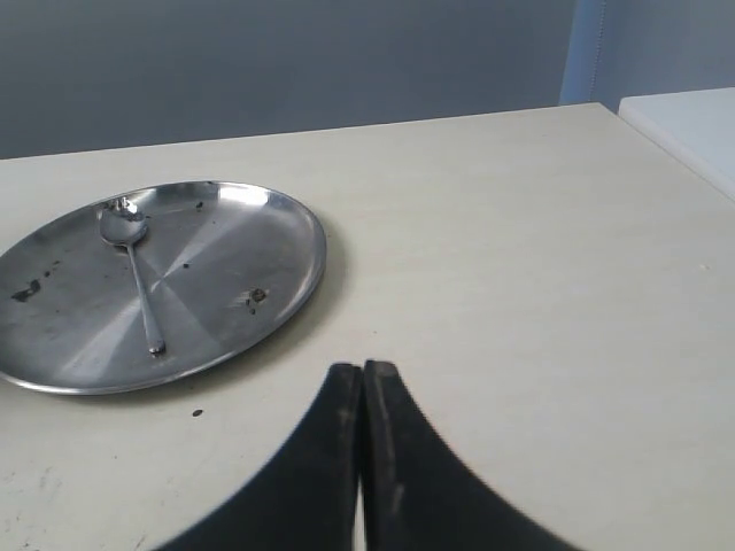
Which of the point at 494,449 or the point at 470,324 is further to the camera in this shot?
the point at 470,324

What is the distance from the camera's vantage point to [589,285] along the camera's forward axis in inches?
16.14

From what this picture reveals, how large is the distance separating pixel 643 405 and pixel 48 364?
14.43 inches

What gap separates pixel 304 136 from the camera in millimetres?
669

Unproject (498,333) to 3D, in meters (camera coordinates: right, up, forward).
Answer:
(0.088, -0.053, 0.375)

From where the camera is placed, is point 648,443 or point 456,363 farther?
point 456,363

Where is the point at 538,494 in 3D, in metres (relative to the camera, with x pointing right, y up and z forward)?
(0.085, -0.120, 0.282)

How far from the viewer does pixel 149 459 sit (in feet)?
1.025

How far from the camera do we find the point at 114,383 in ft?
1.149

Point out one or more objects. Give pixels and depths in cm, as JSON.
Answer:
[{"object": "plate", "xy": [265, 247], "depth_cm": 47.0}]

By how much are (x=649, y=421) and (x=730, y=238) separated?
0.212 m

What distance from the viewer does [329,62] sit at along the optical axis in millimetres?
802

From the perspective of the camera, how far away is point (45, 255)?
47.2 cm

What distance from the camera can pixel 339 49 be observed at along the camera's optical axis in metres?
0.794

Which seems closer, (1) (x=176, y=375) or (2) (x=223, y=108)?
(1) (x=176, y=375)

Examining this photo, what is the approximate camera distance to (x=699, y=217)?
472 mm

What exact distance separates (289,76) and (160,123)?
207mm

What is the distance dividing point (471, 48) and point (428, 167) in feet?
1.075
